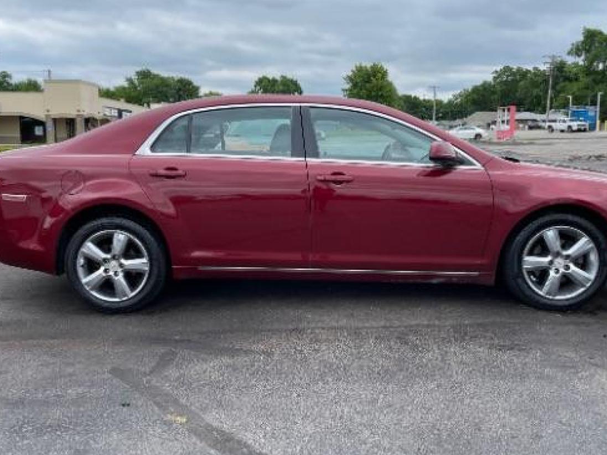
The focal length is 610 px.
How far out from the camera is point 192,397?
3234mm

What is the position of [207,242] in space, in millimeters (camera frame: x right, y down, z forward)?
(-701, 112, 4420)

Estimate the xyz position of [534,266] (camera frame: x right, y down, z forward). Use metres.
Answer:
(1.69, 0.29, 4.46)

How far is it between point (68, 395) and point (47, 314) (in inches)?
57.3

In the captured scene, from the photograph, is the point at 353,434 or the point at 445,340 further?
the point at 445,340

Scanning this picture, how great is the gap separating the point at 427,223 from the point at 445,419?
163cm

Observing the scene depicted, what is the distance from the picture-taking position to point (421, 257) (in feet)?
14.5

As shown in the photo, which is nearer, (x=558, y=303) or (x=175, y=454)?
(x=175, y=454)

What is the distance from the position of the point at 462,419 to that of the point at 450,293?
6.75 feet

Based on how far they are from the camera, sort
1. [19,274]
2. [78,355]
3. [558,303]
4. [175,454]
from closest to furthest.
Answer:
[175,454], [78,355], [558,303], [19,274]

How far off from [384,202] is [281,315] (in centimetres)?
113

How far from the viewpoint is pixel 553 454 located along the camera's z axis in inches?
108

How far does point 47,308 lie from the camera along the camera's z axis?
4672 mm

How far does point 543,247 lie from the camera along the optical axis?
4.47 m

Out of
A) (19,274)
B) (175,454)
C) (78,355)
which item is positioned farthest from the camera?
(19,274)

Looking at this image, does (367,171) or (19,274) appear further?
(19,274)

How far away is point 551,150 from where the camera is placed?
29.8m

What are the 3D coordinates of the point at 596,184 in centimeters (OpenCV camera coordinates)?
(213, -31, 441)

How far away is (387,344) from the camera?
3.96 metres

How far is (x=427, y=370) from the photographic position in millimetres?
3585

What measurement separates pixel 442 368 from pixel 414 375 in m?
0.20

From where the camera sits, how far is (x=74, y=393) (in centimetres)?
328

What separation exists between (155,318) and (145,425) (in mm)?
1532
